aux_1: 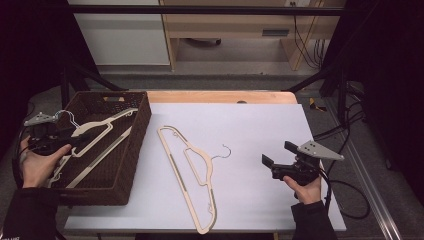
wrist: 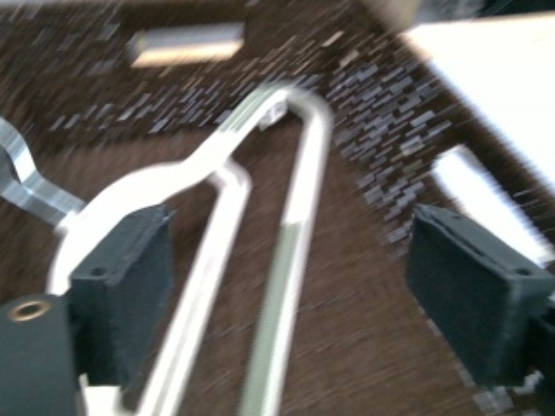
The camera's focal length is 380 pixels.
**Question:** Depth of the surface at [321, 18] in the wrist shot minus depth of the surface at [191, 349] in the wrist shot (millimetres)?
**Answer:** around 68 mm

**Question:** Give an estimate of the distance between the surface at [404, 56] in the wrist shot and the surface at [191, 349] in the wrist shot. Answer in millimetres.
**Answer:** around 226 mm

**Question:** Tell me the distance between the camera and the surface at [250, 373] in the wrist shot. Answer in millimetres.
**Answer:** around 219 mm

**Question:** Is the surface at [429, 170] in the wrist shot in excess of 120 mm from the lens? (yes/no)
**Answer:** yes

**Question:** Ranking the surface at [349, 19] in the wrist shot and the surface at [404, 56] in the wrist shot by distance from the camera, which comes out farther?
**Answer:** the surface at [349, 19] in the wrist shot

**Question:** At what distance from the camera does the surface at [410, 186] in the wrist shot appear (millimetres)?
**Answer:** around 261 mm

